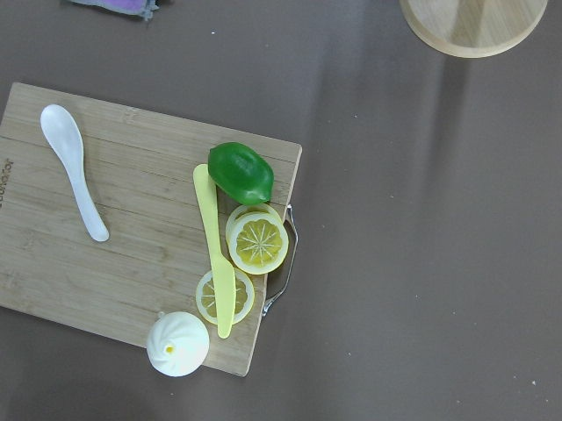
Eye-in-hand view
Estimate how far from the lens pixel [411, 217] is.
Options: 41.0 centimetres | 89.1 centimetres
41.0 centimetres
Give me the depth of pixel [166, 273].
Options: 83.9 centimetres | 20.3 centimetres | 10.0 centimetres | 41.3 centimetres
41.3 centimetres
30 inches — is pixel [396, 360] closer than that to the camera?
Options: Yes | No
Yes
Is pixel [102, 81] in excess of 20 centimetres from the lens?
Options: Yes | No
Yes
